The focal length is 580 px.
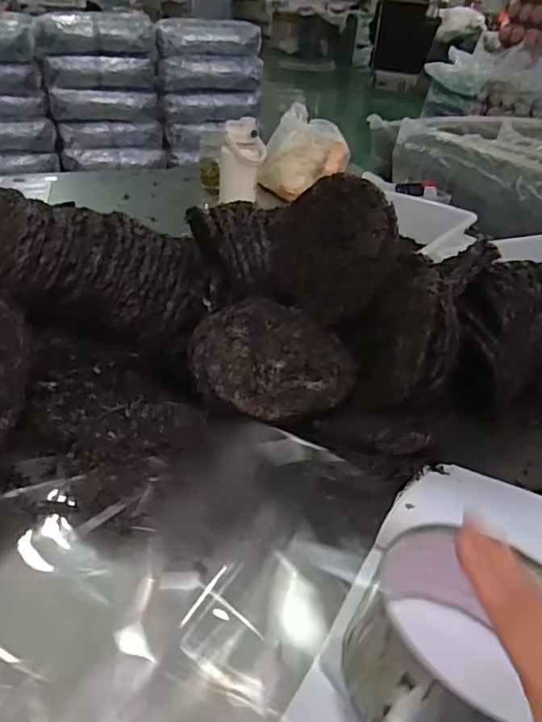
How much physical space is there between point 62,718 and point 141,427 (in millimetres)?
309

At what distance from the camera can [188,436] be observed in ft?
2.341

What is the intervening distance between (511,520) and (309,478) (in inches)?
8.81

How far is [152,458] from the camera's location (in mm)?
687

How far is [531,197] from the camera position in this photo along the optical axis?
139.1 cm

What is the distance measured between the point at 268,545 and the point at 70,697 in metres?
0.230

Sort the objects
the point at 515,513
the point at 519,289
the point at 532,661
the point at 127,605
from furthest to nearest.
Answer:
the point at 519,289
the point at 515,513
the point at 127,605
the point at 532,661

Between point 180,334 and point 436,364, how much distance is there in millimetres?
349

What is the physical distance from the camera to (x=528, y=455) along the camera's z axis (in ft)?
2.642

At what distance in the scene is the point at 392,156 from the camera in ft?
5.942

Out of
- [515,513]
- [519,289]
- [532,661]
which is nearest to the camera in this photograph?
[532,661]

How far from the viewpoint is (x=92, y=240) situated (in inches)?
31.79

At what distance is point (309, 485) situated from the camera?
66.4cm

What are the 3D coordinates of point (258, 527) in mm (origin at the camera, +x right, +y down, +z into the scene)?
(-14, 184, 638)

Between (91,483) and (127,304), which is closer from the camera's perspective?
(91,483)

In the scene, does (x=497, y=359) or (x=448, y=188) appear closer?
(x=497, y=359)

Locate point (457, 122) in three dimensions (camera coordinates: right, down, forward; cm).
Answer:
(62.3, -79.8, 192.9)

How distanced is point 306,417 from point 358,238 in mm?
248

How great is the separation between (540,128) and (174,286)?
1.738m

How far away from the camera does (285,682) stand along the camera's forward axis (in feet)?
1.810

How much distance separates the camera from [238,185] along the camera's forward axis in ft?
4.919

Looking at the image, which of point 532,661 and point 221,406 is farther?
point 221,406

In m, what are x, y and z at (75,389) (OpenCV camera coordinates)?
(-0.244, 0.036, 0.723)
